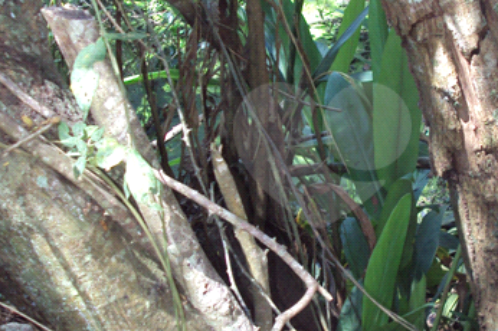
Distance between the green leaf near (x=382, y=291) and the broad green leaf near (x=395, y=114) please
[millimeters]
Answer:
323 mm
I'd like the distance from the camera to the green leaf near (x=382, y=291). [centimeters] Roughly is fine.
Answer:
159 cm
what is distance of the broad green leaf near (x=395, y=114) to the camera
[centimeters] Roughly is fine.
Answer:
173 cm
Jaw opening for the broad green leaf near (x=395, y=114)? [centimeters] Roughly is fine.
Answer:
8 cm
